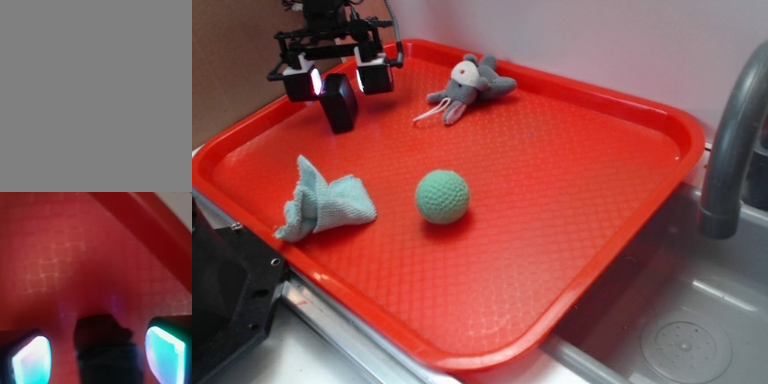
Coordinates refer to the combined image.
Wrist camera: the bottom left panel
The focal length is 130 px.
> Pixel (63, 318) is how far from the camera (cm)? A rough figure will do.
Its depth is about 8 centimeters.
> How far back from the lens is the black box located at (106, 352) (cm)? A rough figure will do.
Estimated at 4 centimeters.
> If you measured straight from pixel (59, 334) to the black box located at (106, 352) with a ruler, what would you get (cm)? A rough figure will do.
Somewhere around 5 centimeters.
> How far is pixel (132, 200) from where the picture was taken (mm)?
Roughly 66 millimeters.
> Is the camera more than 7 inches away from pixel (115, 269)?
no
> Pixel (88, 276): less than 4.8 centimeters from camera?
no
